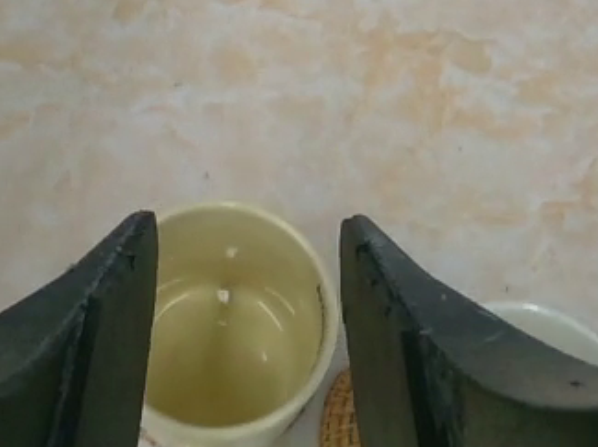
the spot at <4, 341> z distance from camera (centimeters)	8.3
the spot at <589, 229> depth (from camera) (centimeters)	38.3
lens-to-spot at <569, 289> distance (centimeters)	36.8
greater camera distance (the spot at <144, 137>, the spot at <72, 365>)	spot at <144, 137>
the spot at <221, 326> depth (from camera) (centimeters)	33.7
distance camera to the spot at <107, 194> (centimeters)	35.9
